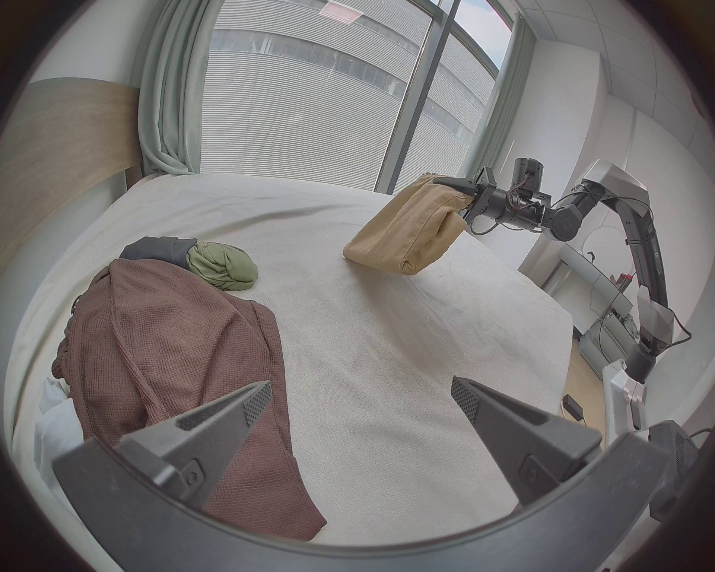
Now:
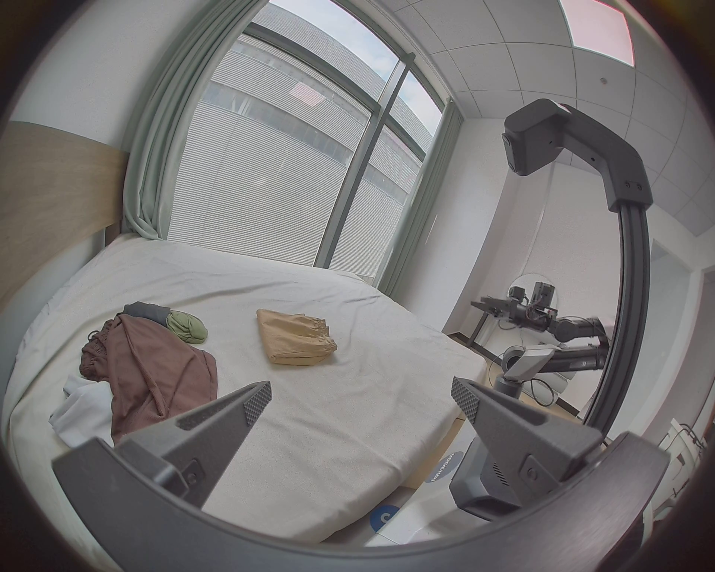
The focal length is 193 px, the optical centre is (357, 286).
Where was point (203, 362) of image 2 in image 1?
[253, 325]
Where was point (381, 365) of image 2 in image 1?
[497, 315]
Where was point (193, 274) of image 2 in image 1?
[232, 199]
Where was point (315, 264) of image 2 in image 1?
[376, 190]
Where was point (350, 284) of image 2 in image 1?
hidden
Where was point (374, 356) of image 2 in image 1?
[485, 302]
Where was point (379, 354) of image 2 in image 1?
[489, 299]
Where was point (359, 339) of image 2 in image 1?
[462, 277]
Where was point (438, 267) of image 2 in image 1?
hidden
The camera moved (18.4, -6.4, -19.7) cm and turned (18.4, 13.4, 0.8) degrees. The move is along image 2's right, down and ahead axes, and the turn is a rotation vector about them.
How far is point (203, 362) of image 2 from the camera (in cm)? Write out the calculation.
Same point in image 1: (253, 325)
Lens distortion: too large to triangulate
Estimated depth ≈ 36.8 cm
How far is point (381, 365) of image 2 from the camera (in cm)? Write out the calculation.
Same point in image 1: (497, 315)
Lens distortion: too large to triangulate
Estimated depth ≈ 67.5 cm
